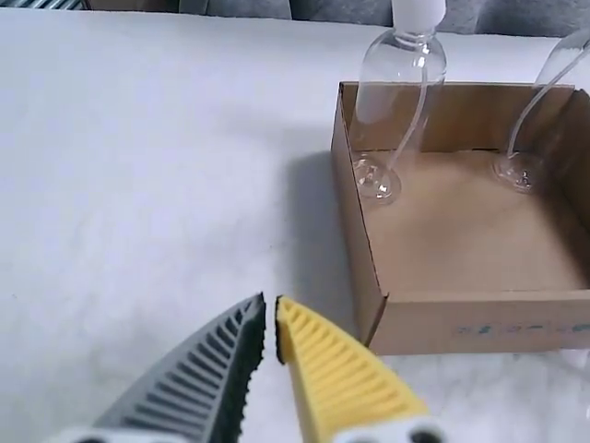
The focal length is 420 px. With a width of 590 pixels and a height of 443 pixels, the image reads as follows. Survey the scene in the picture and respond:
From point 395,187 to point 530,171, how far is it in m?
0.100

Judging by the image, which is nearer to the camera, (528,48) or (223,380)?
(223,380)

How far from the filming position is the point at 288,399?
0.191 metres

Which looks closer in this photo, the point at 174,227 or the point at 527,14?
the point at 174,227

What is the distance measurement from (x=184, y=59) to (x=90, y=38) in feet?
0.324

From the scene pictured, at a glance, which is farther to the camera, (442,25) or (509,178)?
(442,25)

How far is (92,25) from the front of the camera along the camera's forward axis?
406 mm

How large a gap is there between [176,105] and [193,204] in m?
0.107

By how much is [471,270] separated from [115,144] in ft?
0.818

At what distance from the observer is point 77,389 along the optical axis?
0.623 feet

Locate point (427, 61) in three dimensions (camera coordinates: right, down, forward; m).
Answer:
(0.063, -0.078, 0.202)

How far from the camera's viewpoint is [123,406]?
0.264 feet

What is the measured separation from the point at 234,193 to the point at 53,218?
4.31 inches

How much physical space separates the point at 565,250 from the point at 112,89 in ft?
1.135

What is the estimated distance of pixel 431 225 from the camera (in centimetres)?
25.5

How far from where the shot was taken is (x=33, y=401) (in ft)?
0.608

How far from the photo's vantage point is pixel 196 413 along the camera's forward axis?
0.080 metres

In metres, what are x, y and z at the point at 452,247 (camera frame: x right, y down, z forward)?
(0.091, 0.014, 0.244)

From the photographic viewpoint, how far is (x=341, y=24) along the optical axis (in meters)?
0.422

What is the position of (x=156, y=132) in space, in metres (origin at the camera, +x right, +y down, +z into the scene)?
(-0.103, -0.067, 0.307)

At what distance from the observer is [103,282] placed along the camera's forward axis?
0.225m

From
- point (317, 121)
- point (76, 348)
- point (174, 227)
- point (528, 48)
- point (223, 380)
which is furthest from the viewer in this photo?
point (528, 48)

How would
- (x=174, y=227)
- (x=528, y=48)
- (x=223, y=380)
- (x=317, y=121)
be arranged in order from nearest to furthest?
1. (x=223, y=380)
2. (x=174, y=227)
3. (x=317, y=121)
4. (x=528, y=48)
